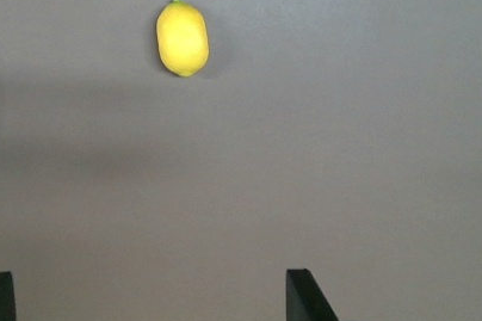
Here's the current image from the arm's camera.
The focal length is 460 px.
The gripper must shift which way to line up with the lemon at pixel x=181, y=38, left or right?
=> Right
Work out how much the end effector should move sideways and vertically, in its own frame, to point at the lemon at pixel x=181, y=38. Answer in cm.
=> Right: 1 centimeter, then up: 10 centimeters
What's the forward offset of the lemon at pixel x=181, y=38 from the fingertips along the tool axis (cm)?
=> Approximately 38 centimeters
